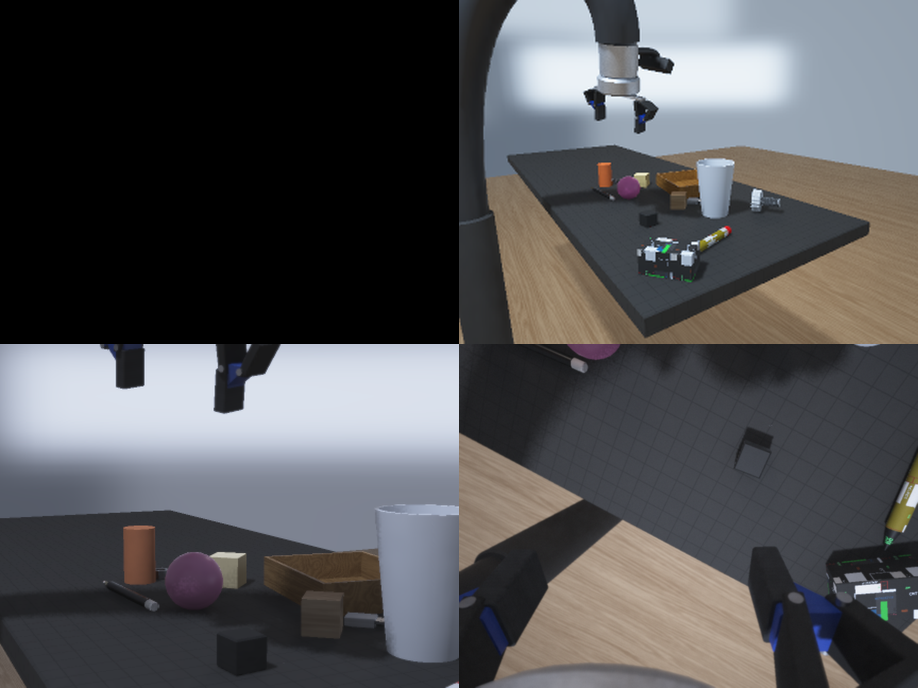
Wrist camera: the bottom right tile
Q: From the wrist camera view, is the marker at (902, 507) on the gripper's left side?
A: no
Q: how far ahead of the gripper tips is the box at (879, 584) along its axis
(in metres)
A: 0.101 m
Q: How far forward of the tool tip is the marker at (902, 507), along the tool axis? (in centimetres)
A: 13.5 cm
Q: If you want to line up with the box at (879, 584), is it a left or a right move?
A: right
